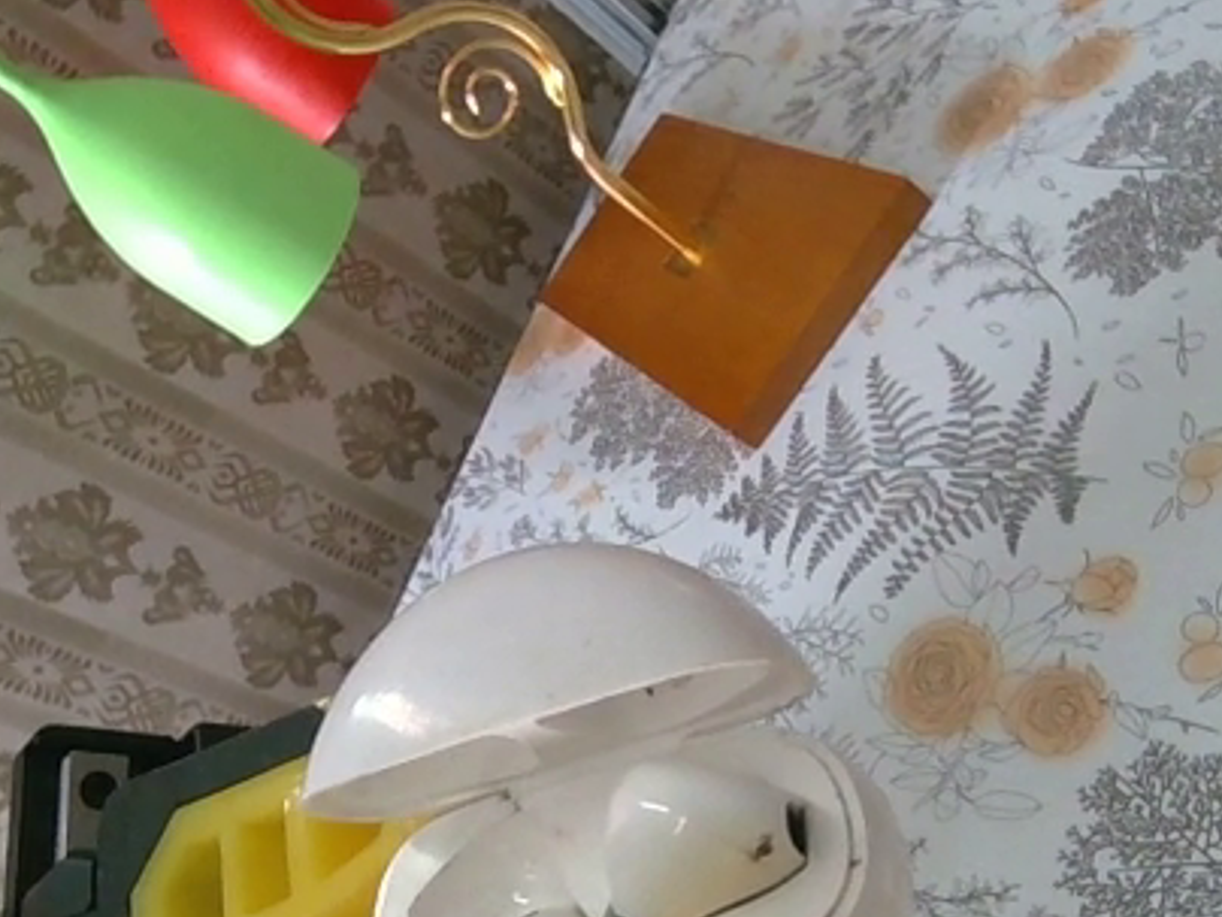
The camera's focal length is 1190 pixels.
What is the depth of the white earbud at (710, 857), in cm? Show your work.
Actual size: about 1.6 cm
Endpoints: (606, 857), (806, 857)
Size in pixels = 806 - 606 = 200 px
Depth = focal length * actual size / size in pixels = 1190 * 1.6 / 200 = 9.5 cm
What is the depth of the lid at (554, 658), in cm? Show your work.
Actual size: about 3.8 cm
Endpoints: (322, 726), (749, 602)
Size in pixels = sqrt((749 - 322)^2 + (726 - 602)^2) = 445 px
Depth = focal length * actual size / size in pixels = 1190 * 3.8 / 445 = 10.2 cm
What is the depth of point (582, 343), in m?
0.632
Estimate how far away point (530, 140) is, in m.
0.770
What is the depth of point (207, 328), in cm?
67.5
